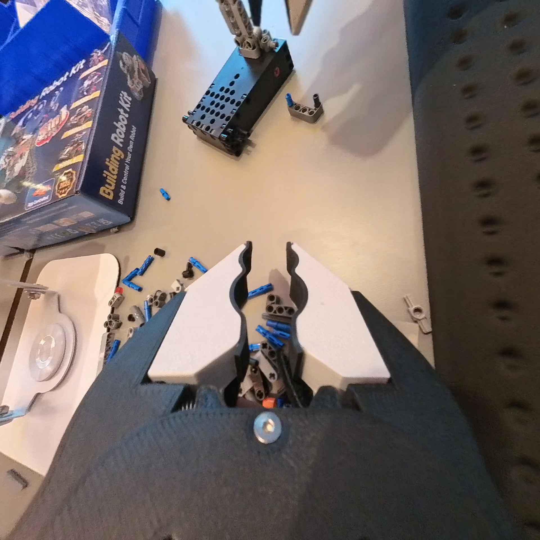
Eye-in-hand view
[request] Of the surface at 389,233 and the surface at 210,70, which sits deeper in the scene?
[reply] The surface at 210,70.
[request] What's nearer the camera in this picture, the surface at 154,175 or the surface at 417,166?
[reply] The surface at 417,166.
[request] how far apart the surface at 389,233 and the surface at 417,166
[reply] 5.2 cm.
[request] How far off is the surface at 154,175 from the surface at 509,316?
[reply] 33.0 cm.
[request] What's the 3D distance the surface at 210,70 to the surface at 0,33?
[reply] 45.3 cm.
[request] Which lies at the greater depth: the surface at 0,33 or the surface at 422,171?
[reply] The surface at 0,33.
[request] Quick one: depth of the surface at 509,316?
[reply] 10.6 cm.
